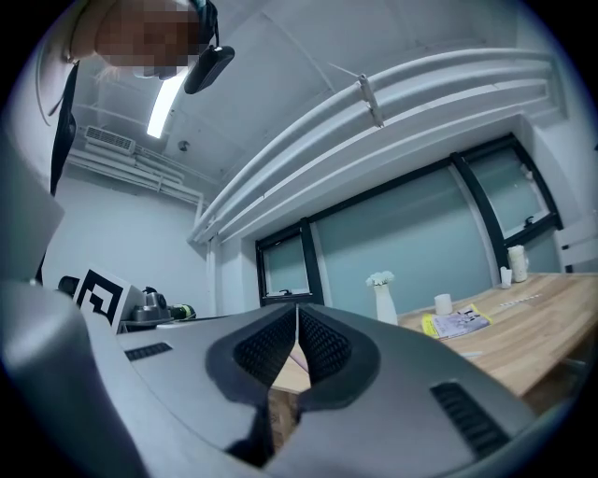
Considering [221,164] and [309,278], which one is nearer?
[309,278]

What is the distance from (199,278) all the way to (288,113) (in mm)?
2951

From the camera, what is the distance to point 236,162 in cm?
230.4

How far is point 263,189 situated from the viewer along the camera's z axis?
1.31 metres

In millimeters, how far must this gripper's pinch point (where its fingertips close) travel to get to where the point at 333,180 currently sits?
1244

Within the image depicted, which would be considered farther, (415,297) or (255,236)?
(255,236)

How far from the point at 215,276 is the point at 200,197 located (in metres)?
1.40

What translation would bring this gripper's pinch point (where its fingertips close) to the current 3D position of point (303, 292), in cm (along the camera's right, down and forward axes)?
(4.6, 57.5, 140.4)

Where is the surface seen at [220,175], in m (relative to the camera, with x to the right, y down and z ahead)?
(-1.580, -1.239, 2.486)

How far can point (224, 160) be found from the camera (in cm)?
220.4

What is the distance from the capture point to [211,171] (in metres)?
2.36

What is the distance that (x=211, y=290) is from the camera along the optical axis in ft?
6.13

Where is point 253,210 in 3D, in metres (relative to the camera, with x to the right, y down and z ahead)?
(-0.568, -0.323, 1.677)

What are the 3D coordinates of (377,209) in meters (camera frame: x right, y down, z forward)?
(0.727, -0.255, 1.217)

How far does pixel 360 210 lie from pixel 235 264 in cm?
173.1

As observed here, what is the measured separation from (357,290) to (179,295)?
245.9 centimetres

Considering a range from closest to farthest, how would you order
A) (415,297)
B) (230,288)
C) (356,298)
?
1. (415,297)
2. (356,298)
3. (230,288)

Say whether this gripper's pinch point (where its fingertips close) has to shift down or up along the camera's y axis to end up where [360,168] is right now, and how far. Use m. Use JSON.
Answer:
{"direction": "up", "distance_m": 0.612}

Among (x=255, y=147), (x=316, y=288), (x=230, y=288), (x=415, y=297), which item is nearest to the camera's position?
(x=415, y=297)

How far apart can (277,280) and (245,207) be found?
1.01m

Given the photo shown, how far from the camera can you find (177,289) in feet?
5.54

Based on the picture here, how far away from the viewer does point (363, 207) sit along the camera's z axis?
1298 mm

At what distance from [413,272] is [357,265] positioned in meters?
0.49

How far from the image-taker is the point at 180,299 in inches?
66.16

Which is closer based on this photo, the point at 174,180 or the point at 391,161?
the point at 391,161

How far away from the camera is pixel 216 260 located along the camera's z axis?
2.11m

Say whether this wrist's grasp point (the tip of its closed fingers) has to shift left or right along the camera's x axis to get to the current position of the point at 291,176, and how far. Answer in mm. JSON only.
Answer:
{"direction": "left", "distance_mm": 67}
